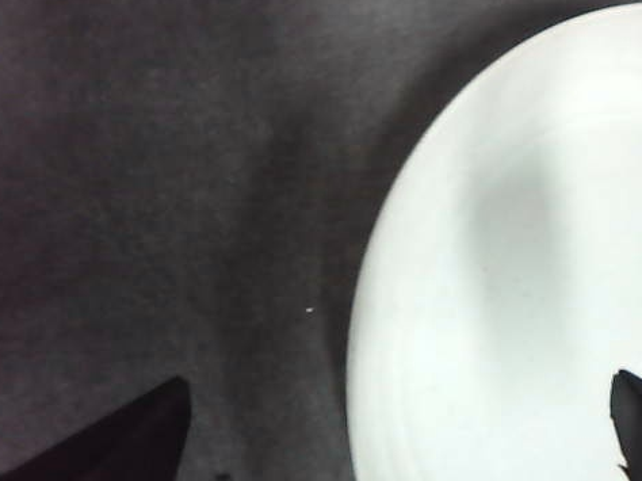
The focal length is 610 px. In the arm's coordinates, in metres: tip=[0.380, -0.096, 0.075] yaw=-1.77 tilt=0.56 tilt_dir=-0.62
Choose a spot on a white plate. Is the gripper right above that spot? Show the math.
White plate: pixel (596, 270)
Where the gripper would land: (378, 381)
Offset right in the picture ~ 0.073 m
Offset up in the picture ~ 0.030 m
Picture right, in the arm's axes = (cos(yaw), sin(yaw)) = (cos(-1.77), sin(-1.77)) = (-0.198, -0.980)
Picture up, in the arm's axes = (-sin(yaw), cos(yaw)) = (0.980, -0.198)
Move = offset right * picture right + offset up * picture up = 0.073 * (-0.198, -0.980) + 0.030 * (0.980, -0.198) = (0.015, -0.077) m
New position = tip + move = (0.380, -0.096) + (0.015, -0.077) = (0.395, -0.173) m
Distance to move = sqrt(0.015**2 + (-0.077)**2) = 0.078 m
Lined up (within 0.02 m)? 0.078 >= 0.02, so no
